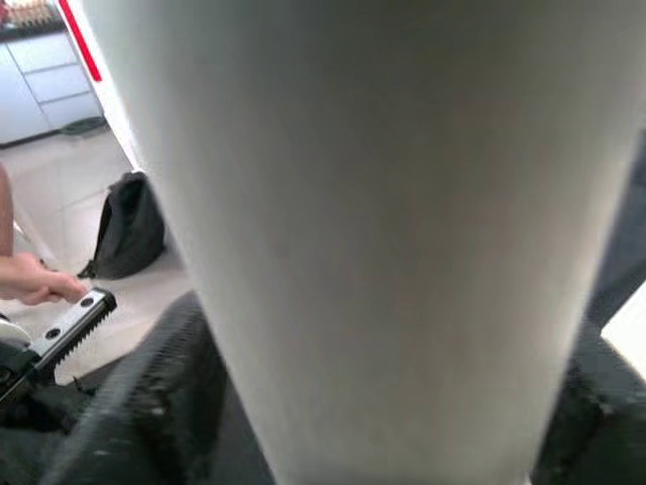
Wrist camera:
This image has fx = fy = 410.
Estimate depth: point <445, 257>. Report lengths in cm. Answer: Around 4.8 cm.
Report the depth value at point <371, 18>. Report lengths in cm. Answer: Estimated at 3.7 cm.
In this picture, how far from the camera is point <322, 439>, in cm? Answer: That's 6.0 cm.
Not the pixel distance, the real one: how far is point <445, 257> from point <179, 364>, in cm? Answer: 4.4 cm or so.
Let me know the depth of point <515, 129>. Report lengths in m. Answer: 0.042 m, roughly.
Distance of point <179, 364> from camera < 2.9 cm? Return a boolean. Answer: false
